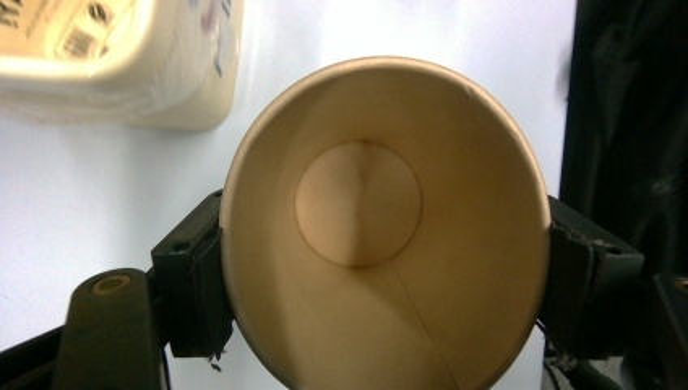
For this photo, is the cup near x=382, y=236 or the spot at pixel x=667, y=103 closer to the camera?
The cup near x=382, y=236 is closer to the camera.
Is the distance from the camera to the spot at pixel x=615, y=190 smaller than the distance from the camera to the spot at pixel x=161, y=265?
no
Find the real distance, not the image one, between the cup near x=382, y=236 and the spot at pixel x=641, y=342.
I get 9.8cm.
